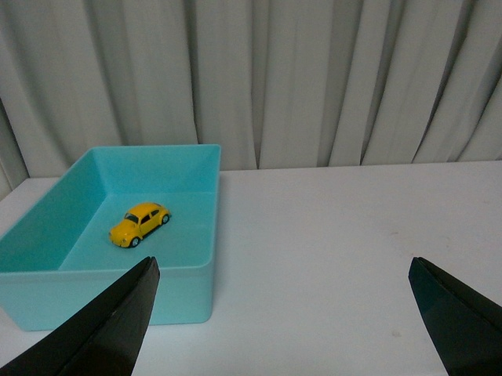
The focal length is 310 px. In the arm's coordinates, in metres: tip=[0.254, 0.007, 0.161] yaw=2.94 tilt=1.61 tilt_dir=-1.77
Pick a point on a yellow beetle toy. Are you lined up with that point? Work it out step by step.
Yellow beetle toy: at (139, 223)
Going straight down, the gripper lands: below the picture
Offset right in the picture ≈ -0.166 m
Offset up in the picture ≈ 0.300 m
Picture right, in the arm's axes = (cos(yaw), sin(yaw)) = (cos(2.94), sin(2.94)) = (-0.980, 0.200)
Picture up, in the arm's axes = (-sin(yaw), cos(yaw)) = (-0.200, -0.980)
Move = offset right × picture right + offset up × picture up = -0.166 × (-0.980, 0.200) + 0.300 × (-0.200, -0.980) = (0.103, -0.327) m
Target = tip + move = (0.254, 0.007) + (0.103, -0.327) = (0.357, -0.320) m
Length of the move = √(0.103² + (-0.327)²) = 0.343 m
Lined up (within 0.02 m)? 0.343 ≥ 0.02, so no
